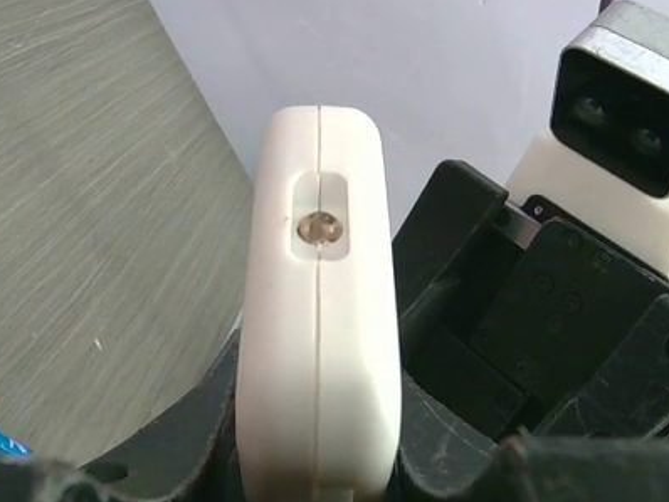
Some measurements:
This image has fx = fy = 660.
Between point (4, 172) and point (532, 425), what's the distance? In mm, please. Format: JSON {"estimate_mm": 366}
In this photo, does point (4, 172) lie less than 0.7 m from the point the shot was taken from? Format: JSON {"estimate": true}
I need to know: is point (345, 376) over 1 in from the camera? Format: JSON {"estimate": true}
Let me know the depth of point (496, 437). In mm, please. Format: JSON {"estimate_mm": 204}
